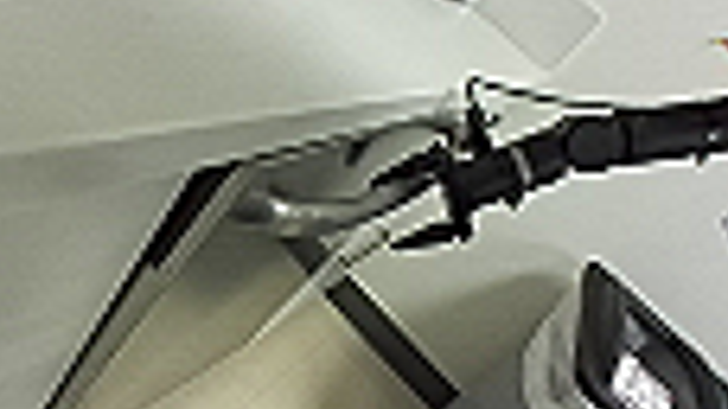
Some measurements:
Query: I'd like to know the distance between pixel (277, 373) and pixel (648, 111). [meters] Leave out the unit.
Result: 1.05
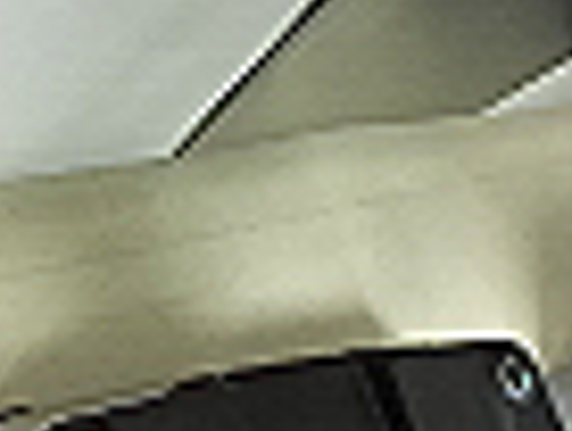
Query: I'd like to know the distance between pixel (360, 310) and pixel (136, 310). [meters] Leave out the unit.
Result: 0.37
